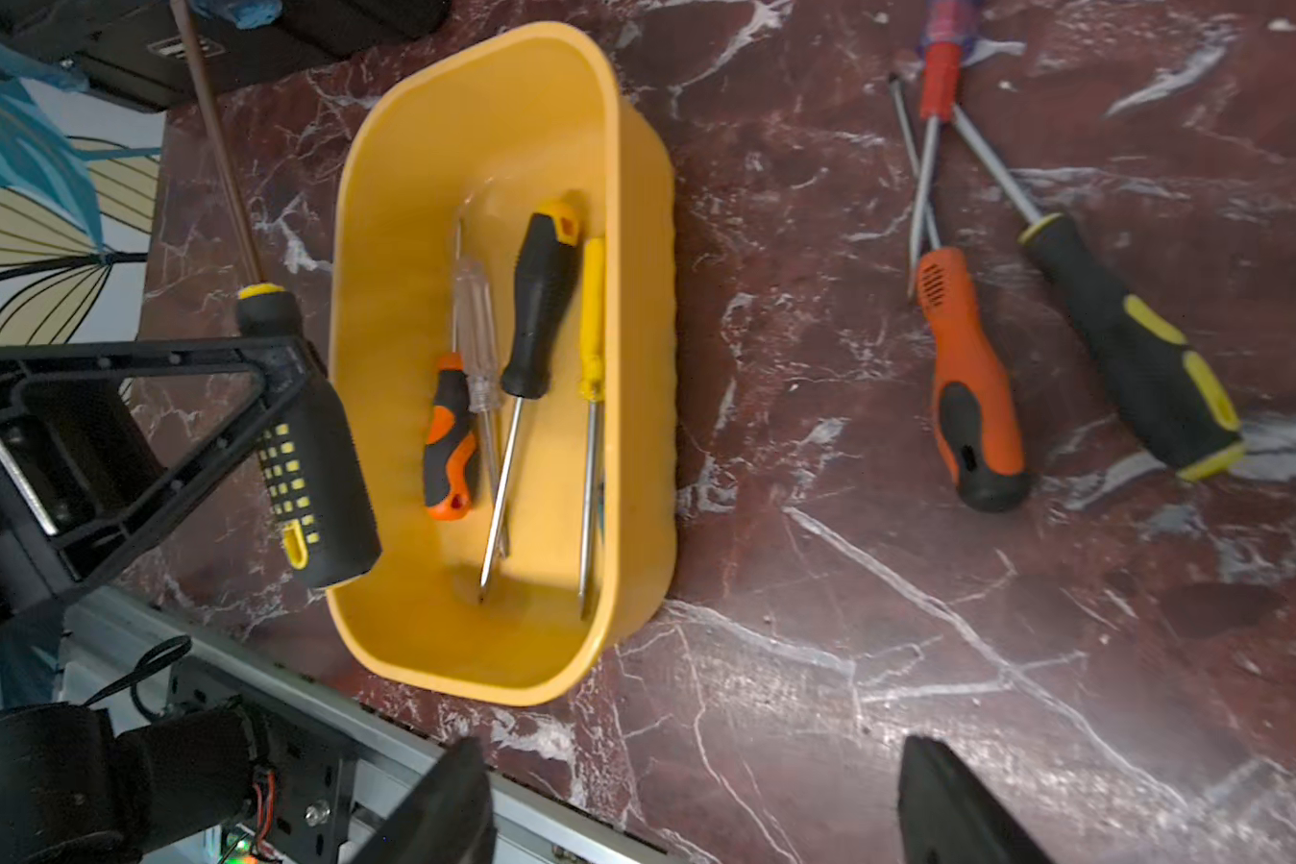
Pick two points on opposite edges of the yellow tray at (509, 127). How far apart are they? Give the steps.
Real size ≈ 24.4 cm
Edges: (499, 702), (508, 33)
Size in the image = sqrt((508 - 499)^2 + (702 - 33)^2) = 669 px
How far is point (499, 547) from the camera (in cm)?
32.2
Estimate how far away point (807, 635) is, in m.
0.251
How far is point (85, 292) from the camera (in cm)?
56.5
